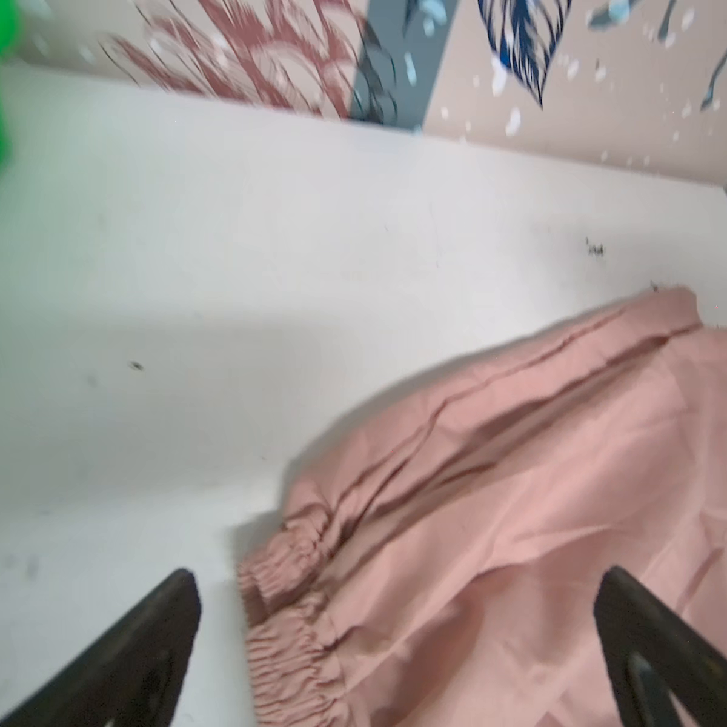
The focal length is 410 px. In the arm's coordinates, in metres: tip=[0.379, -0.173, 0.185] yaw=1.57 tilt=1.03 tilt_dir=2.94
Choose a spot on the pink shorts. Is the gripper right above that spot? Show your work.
Pink shorts: at (571, 503)
Spot straight below the gripper: (306, 603)
Gap right in the picture ≈ 0.176 m
Gap up in the picture ≈ 0.055 m
Picture right, in the arm's axes = (cos(yaw), sin(yaw)) = (cos(1.57), sin(1.57)) = (0.001, 1.000)
Picture up, in the arm's axes = (-sin(yaw), cos(yaw)) = (-1.000, 0.001)
Move = gap right × picture right + gap up × picture up = 0.176 × (0.001, 1.000) + 0.055 × (-1.000, 0.001) = (-0.055, 0.176) m
Goal = tip + move = (0.379, -0.173) + (-0.055, 0.176) = (0.324, 0.003) m
Distance to move = √((-0.055)² + 0.176²) = 0.184 m
Lined up (within 0.02 m)? 0.184 ≥ 0.02, so no
